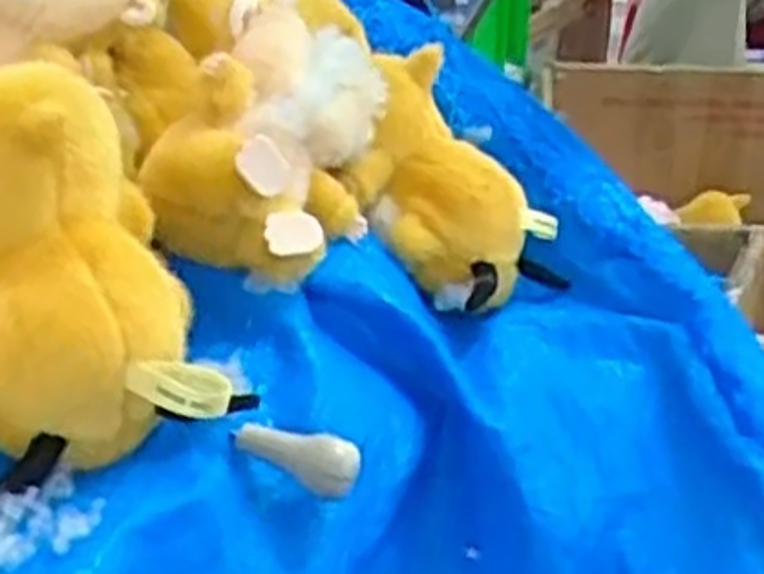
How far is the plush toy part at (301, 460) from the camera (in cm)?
44.7
